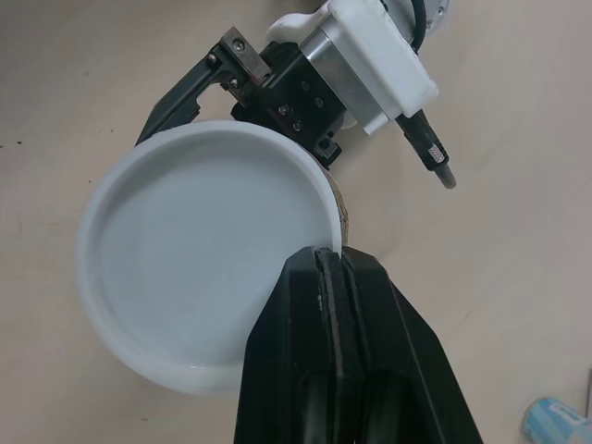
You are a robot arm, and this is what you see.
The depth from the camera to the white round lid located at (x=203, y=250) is 10 cm.
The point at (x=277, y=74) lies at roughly 15 cm from the camera.
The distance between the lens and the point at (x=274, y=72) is 15 cm.
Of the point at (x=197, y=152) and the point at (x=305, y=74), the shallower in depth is the point at (x=197, y=152).
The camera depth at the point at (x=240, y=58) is 14 cm.
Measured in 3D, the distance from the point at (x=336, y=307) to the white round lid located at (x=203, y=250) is 5 cm.
